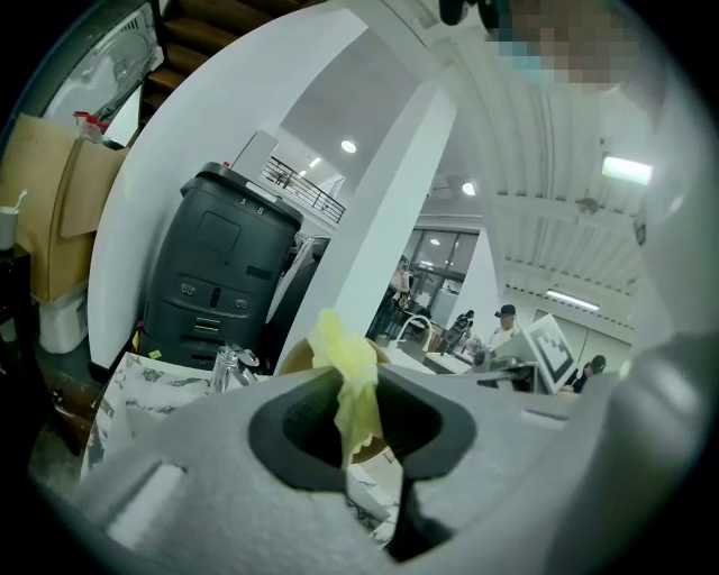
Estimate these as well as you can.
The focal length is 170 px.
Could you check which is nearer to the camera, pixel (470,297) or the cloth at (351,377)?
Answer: The cloth at (351,377) is in front.
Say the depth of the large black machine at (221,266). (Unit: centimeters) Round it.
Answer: 56 centimeters or so.
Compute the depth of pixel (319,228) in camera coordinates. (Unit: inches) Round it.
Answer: It's about 218 inches away.
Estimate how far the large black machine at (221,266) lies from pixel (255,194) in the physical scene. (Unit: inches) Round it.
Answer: Roughly 12 inches in a straight line.
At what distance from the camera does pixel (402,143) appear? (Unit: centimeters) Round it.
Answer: Pixel (402,143) sits about 59 centimeters away.
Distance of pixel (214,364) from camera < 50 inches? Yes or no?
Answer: yes
